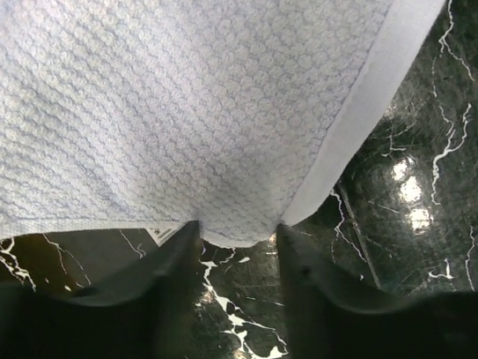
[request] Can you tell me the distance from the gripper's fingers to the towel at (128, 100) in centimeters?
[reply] 7.0 cm
